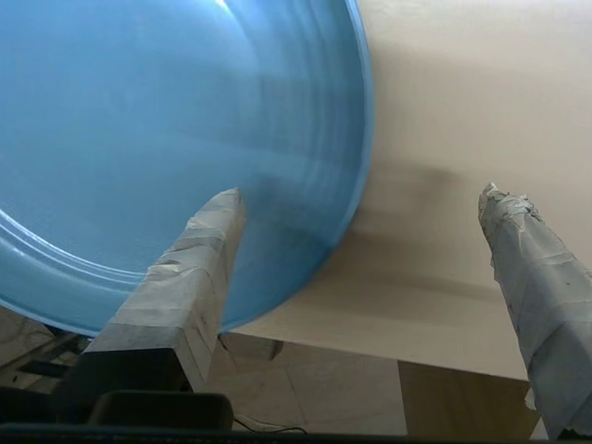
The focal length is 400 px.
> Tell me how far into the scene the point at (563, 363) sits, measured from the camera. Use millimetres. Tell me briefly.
The distance from the camera to the point at (563, 363) is 73 millimetres.
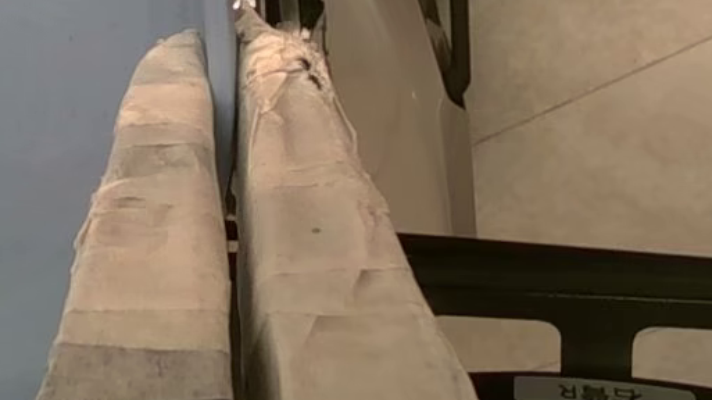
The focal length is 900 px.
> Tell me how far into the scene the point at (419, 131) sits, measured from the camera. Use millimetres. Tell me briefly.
The distance from the camera to the point at (419, 131) is 940 millimetres.
